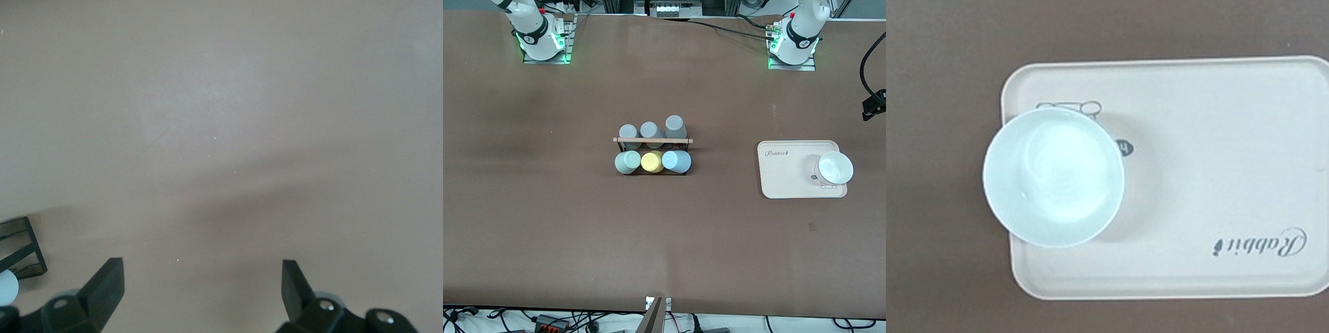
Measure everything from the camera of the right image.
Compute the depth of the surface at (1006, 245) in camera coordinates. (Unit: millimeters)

583 millimeters

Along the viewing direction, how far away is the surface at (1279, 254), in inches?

22.0 inches

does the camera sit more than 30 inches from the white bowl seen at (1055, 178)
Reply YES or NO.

NO

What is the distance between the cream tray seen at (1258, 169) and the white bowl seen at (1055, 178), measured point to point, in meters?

0.184 meters

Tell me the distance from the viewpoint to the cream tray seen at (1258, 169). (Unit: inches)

21.7 inches

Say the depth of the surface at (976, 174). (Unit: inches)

22.7 inches

